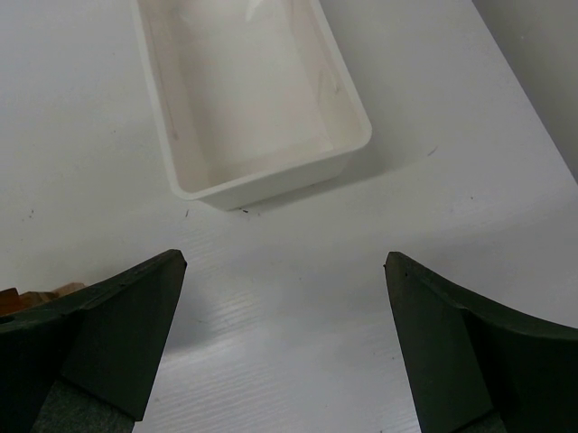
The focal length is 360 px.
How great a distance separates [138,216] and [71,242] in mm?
66

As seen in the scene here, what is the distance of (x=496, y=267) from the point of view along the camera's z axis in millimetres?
309

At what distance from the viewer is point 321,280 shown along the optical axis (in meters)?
0.311

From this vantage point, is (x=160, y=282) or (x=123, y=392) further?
(x=160, y=282)

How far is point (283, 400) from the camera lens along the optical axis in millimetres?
290

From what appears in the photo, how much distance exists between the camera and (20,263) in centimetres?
32.2

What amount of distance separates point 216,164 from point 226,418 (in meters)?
0.221

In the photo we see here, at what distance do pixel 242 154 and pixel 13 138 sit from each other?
233mm

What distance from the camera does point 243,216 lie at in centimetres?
32.6

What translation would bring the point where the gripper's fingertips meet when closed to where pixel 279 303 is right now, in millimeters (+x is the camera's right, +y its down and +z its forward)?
(-9, 59, 158)

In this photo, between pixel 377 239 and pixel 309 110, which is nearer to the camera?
pixel 377 239

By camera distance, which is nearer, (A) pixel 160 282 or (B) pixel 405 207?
(A) pixel 160 282

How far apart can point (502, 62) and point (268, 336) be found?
0.351 meters

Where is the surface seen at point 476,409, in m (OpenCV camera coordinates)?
(0.038, 0.042, 0.075)

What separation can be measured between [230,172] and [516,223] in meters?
0.265

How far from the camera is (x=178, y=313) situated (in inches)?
12.13

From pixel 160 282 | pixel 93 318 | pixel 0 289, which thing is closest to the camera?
pixel 93 318

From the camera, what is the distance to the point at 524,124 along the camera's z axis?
0.339 meters

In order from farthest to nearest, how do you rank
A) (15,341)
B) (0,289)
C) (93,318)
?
(0,289)
(93,318)
(15,341)

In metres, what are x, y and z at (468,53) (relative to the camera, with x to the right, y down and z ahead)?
(0.175, -0.164, 0.358)

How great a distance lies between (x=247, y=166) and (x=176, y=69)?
12.7 centimetres

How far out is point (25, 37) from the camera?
377 mm

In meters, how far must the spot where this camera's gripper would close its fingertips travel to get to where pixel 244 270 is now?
0.173

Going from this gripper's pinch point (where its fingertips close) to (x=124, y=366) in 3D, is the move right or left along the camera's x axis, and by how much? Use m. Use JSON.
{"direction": "left", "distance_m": 0.044}

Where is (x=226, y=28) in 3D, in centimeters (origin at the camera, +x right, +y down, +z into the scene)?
(-7.5, -19.6, 37.1)

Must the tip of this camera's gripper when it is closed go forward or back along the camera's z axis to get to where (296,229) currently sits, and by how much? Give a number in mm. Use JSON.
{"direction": "forward", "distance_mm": 173}

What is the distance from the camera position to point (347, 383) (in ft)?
0.956
